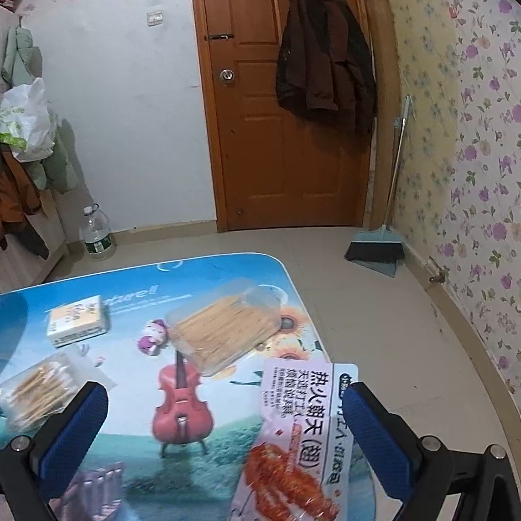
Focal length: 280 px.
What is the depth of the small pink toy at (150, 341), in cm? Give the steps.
Physical size: about 3.4 cm
Opposite edges: (142, 352), (164, 323)
Size in pixels = sqrt((164 - 142)^2 + (352 - 323)^2) = 36 px
Distance from the camera = focal length * physical size / size in pixels = 280 * 3.4 / 36 = 26.4 cm
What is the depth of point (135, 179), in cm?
140.8
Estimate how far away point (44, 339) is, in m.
0.272
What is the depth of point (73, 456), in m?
0.073
